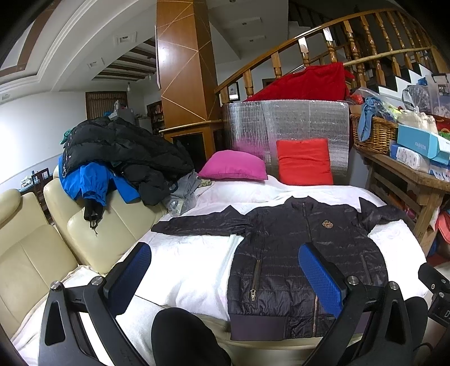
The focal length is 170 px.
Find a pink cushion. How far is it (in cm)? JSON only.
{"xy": [233, 166], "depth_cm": 96.6}
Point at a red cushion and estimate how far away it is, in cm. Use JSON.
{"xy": [304, 162], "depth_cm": 111.5}
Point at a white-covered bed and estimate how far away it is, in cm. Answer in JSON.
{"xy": [186, 262], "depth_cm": 55.1}
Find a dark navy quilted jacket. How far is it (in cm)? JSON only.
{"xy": [283, 249], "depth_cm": 51.4}
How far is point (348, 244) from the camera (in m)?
0.45
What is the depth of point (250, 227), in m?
0.62
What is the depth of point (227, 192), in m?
0.99
